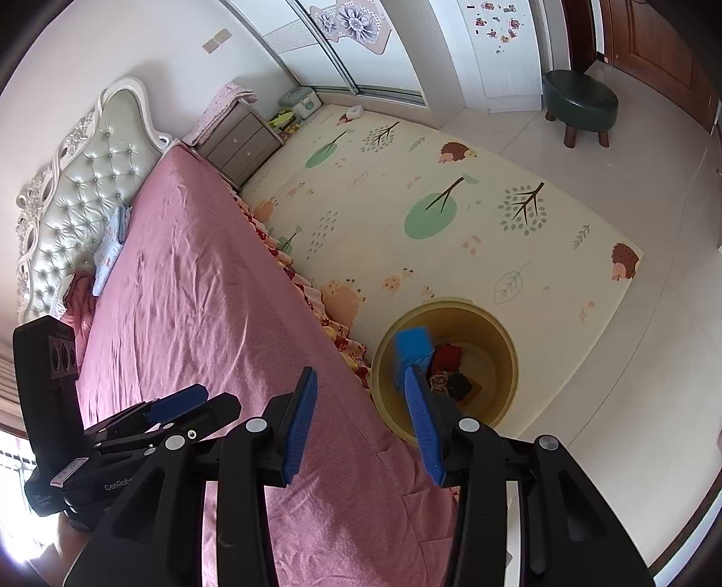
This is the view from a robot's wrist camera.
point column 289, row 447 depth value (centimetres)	7.5
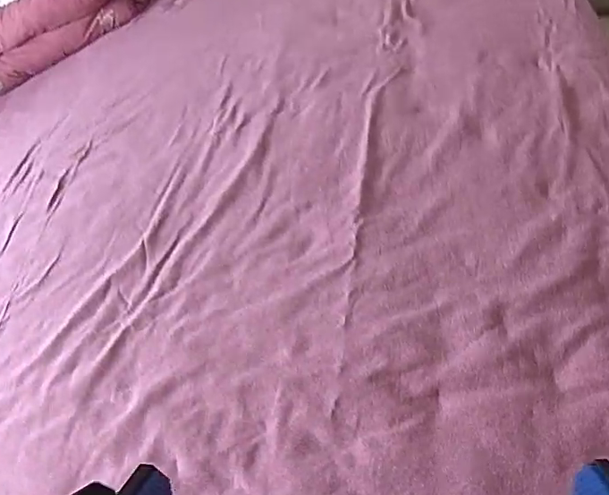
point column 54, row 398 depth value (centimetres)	64.2
